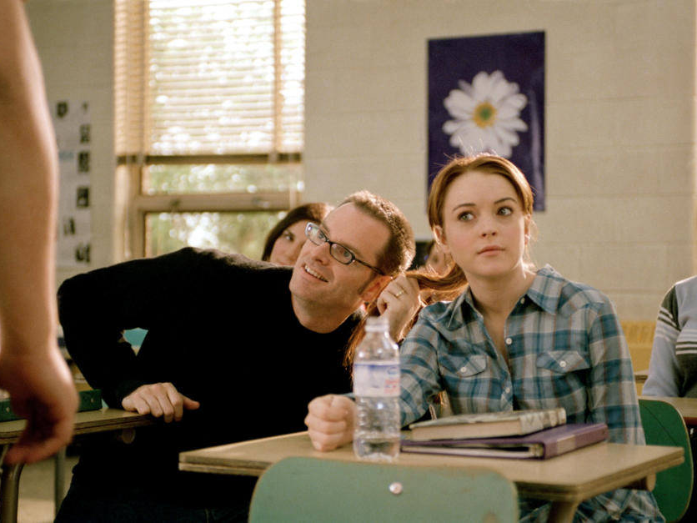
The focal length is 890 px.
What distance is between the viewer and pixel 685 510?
190cm

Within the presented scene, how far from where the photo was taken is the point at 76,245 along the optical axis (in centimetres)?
559

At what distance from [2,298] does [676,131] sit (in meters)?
4.39

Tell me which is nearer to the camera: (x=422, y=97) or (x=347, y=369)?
(x=347, y=369)

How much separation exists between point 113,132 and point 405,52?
1.90 meters

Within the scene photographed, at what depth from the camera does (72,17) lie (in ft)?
18.5

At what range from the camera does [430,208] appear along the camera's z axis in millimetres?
1866

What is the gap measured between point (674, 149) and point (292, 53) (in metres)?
2.27

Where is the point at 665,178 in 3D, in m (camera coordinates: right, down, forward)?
(1.62, -0.42, 4.50)

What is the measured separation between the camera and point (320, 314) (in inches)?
79.4

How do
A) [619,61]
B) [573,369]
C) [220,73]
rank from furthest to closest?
1. [220,73]
2. [619,61]
3. [573,369]

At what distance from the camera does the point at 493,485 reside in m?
1.05

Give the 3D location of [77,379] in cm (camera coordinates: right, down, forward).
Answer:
(-142, 62, 467)

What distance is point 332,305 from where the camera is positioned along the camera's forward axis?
202 cm

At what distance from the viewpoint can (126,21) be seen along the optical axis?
5.61m

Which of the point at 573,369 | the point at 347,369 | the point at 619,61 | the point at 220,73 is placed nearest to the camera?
the point at 573,369

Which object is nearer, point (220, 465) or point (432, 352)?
point (220, 465)

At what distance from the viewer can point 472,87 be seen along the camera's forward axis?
16.0ft

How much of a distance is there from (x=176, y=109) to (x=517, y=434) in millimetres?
4608

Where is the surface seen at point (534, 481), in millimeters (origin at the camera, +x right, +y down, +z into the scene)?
(236, 279, 1119)

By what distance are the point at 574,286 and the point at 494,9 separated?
3436 mm

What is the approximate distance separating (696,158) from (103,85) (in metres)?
3.52

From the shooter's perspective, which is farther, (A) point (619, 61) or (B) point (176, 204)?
(B) point (176, 204)
